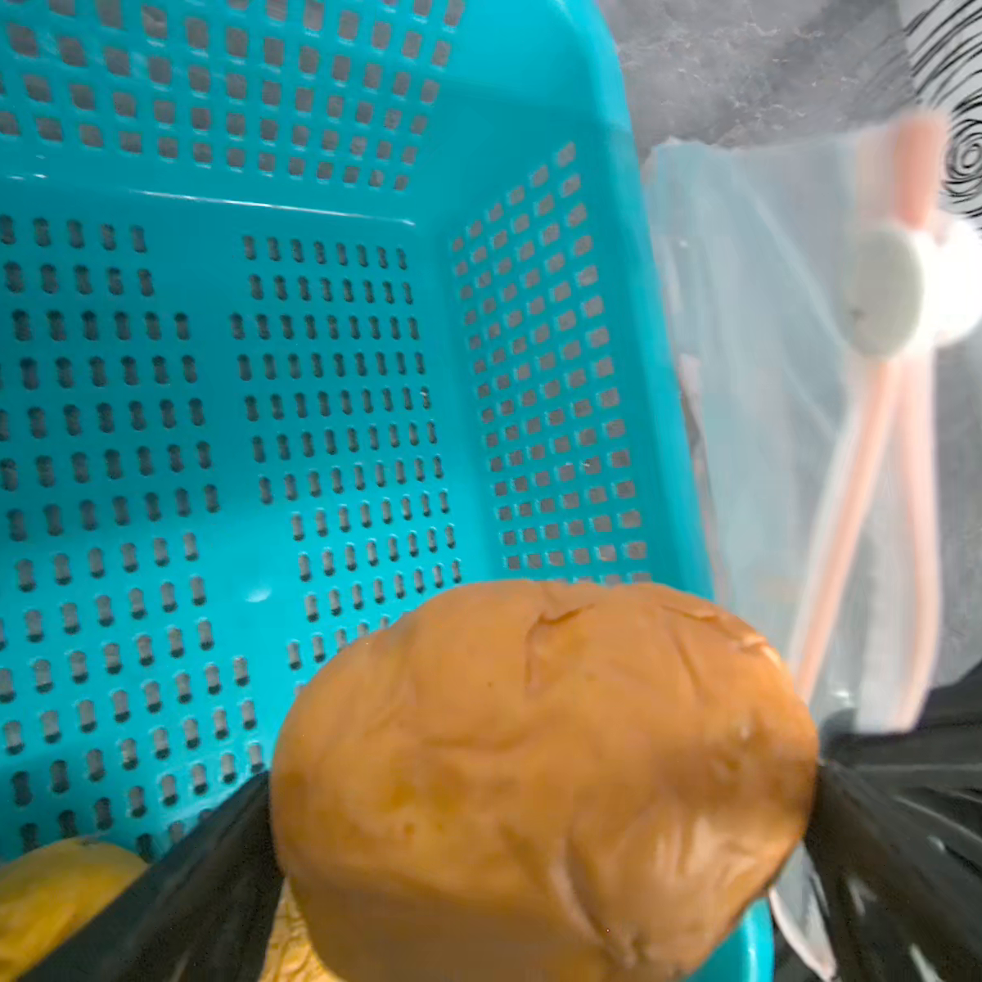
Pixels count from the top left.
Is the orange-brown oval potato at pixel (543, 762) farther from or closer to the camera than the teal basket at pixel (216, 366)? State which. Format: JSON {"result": "closer"}
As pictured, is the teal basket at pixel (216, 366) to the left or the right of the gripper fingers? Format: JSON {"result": "left"}
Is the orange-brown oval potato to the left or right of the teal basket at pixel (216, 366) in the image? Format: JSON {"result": "right"}
